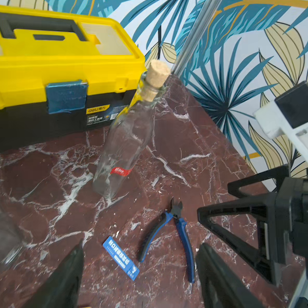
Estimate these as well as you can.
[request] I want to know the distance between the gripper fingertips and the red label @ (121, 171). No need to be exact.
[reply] 18 centimeters
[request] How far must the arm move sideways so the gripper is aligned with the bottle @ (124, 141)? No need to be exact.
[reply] Left: 2 centimeters
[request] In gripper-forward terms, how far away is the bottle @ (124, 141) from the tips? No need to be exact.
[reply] 15 centimeters
